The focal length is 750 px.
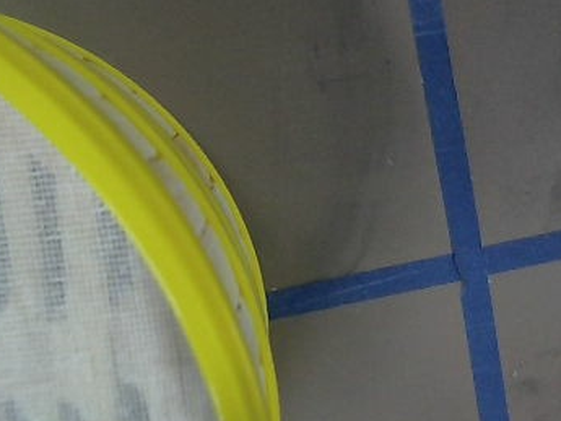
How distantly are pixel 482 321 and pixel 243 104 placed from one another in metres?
0.11

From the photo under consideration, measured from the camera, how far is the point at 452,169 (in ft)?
0.83

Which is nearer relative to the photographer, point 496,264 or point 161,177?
point 161,177

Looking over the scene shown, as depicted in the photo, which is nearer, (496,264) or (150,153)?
(150,153)

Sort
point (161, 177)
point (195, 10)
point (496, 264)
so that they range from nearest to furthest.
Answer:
point (161, 177) < point (195, 10) < point (496, 264)

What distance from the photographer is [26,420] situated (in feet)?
0.55

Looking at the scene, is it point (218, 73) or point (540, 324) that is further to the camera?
point (540, 324)

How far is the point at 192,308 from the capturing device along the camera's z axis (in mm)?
120

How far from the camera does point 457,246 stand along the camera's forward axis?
0.26 m

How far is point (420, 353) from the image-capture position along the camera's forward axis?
0.26m

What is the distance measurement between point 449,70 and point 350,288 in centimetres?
7.8

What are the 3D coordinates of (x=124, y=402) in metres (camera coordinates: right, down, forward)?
(-0.035, 0.043, 0.166)

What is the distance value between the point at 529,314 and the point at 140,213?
0.18 m

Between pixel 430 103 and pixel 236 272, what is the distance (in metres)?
0.12

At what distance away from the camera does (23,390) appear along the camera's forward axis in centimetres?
16.6

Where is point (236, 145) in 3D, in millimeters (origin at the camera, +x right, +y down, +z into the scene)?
(-14, -21, 246)

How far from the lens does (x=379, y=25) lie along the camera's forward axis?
0.802ft

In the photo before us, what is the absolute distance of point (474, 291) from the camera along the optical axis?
261mm

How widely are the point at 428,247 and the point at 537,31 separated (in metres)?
0.08

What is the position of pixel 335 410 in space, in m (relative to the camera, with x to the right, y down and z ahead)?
(0.019, 0.069, 0.263)

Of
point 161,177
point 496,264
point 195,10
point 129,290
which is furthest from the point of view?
point 496,264

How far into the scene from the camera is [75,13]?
0.772 ft

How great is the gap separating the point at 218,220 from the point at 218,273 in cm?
3.2
